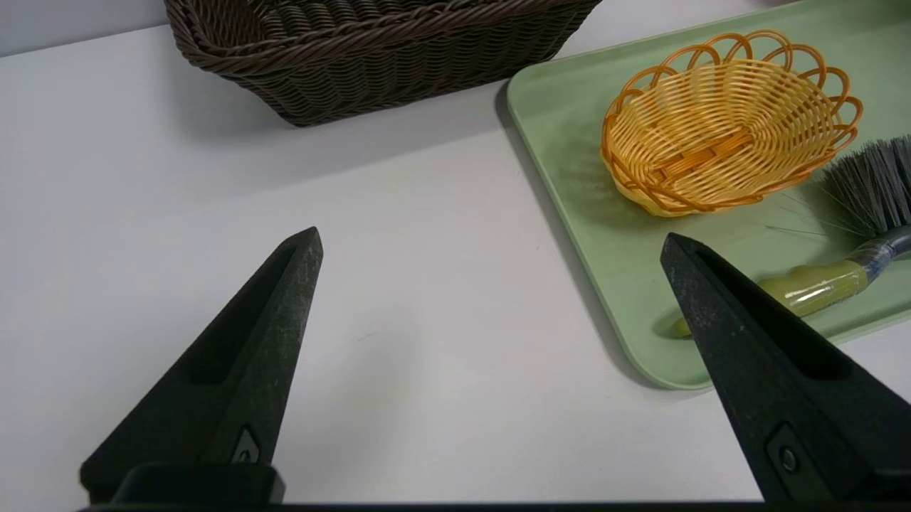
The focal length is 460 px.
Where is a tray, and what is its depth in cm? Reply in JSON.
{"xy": [770, 235], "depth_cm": 31.5}
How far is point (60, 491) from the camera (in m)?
0.253
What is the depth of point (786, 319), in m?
0.086
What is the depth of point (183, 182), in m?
0.340
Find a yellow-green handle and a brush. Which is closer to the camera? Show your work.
Yellow-green handle: at (814, 286), depth ≈ 26.6 cm
Brush: at (868, 178), depth ≈ 29.3 cm
Depths: 26.6 < 29.3
Closer: yellow-green handle
